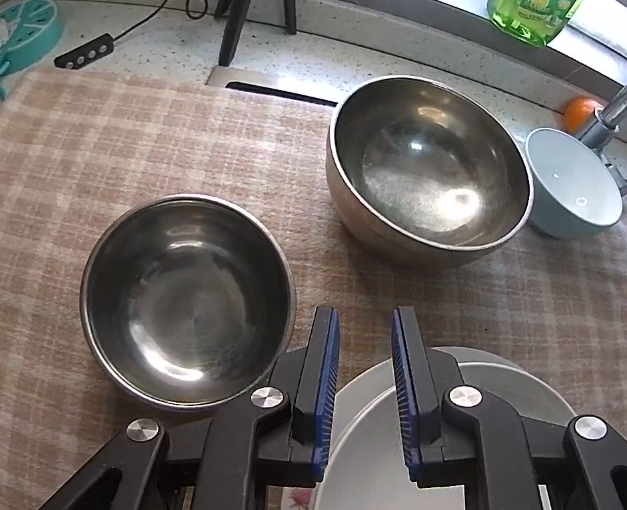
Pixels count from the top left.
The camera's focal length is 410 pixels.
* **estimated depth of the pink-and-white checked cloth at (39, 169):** 10.3 inches.
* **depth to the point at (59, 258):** 9.5 inches.
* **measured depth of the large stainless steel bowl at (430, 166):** 11.5 inches.
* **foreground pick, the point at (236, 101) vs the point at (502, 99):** The point at (236, 101).
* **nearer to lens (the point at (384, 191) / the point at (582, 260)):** The point at (384, 191).
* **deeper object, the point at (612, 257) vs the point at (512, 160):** The point at (612, 257).
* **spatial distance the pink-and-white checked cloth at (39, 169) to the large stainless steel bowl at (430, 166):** 12.0 inches.
